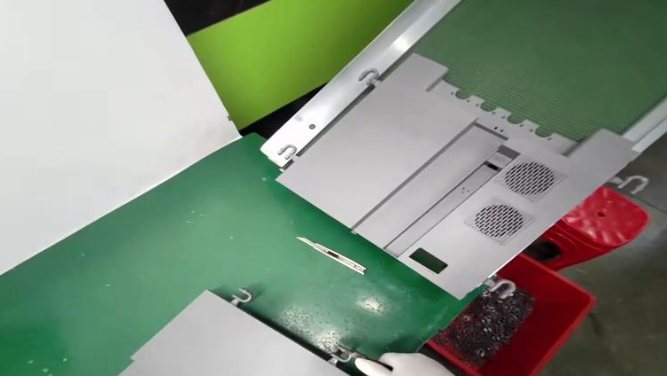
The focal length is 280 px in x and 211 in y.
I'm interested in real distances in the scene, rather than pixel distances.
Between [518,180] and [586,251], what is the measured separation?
842 millimetres

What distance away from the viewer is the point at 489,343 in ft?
3.362

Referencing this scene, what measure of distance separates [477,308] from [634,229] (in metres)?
0.696

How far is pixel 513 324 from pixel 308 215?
1.197 m

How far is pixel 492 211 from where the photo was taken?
0.406 meters

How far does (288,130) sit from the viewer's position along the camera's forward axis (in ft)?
1.827

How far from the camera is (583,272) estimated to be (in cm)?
127.2

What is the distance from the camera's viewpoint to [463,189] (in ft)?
1.527

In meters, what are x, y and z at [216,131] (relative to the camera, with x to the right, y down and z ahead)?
(-0.264, -0.161, 0.716)

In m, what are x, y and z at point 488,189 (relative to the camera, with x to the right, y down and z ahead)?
(0.231, 0.004, 0.422)

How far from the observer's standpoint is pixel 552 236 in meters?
0.962

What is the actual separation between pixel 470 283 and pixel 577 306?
1081 mm

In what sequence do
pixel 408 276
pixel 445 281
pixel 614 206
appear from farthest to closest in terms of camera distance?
pixel 614 206, pixel 408 276, pixel 445 281

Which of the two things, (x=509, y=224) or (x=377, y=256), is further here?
(x=377, y=256)

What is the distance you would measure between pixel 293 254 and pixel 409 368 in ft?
1.108

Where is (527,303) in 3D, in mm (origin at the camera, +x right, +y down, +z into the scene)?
(907, 699, 1142)

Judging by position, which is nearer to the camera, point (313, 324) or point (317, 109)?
point (313, 324)

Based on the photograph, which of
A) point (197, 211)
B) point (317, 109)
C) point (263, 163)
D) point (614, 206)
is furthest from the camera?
point (614, 206)

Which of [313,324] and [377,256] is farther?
[377,256]

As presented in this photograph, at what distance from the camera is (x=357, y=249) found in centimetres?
56.4

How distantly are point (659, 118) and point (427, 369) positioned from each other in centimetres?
58.6

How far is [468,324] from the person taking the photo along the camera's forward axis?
42.88 inches

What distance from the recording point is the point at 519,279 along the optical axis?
129.6 cm
